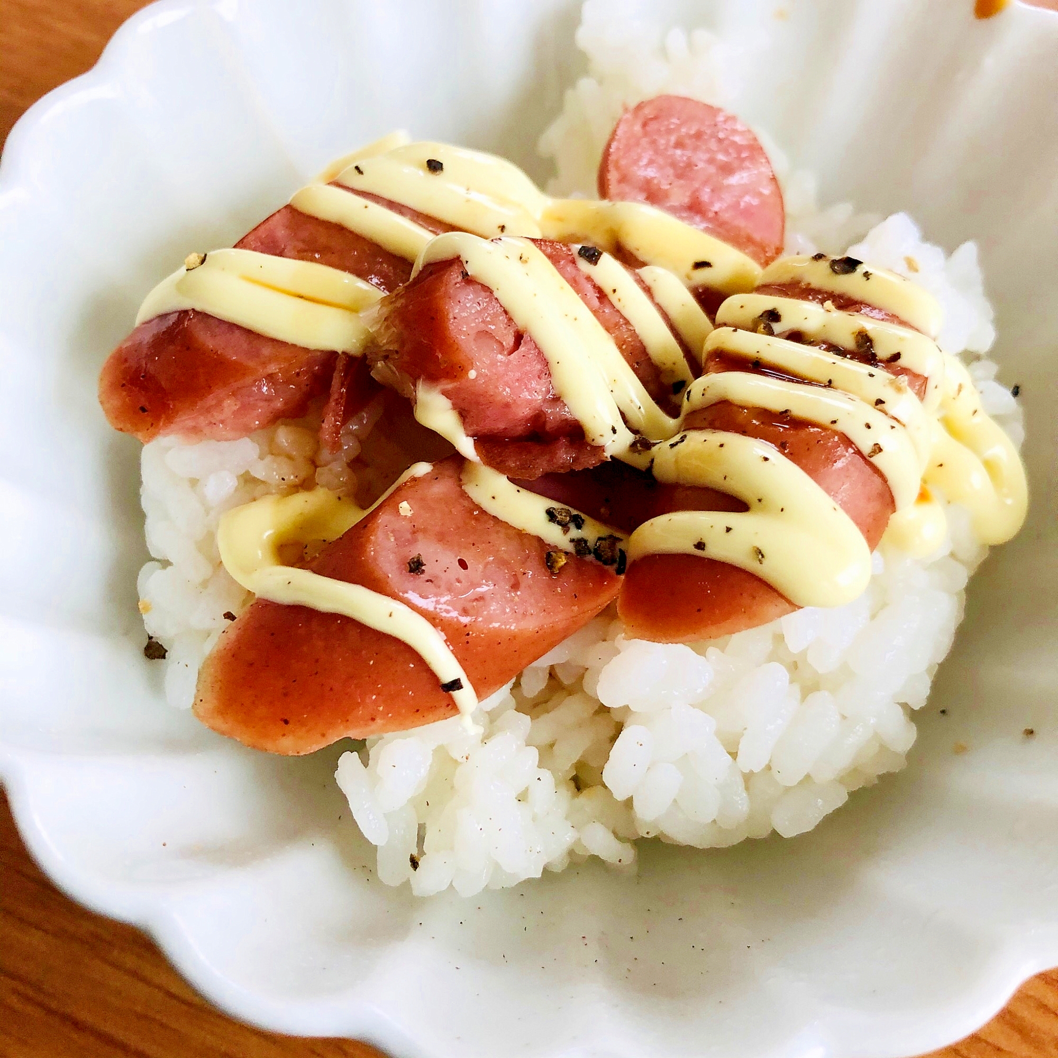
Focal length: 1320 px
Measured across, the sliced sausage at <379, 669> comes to 2.2 centimeters.
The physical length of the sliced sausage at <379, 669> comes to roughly 4.3 centimeters.
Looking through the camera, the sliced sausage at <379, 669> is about 13.3 centimeters away.
